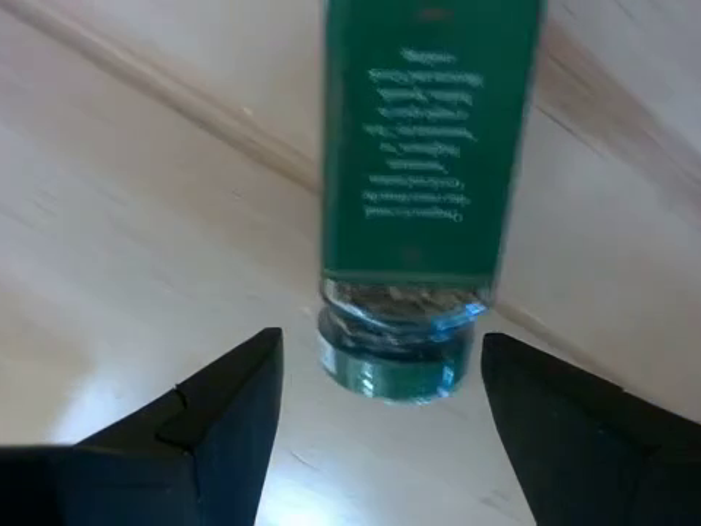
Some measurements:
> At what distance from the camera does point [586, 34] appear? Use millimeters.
127 millimeters
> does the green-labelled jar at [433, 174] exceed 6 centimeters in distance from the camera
yes
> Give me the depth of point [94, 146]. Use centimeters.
13.9 centimeters
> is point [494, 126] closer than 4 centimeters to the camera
no
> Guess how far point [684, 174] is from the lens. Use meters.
0.142 meters
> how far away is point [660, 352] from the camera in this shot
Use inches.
6.6 inches
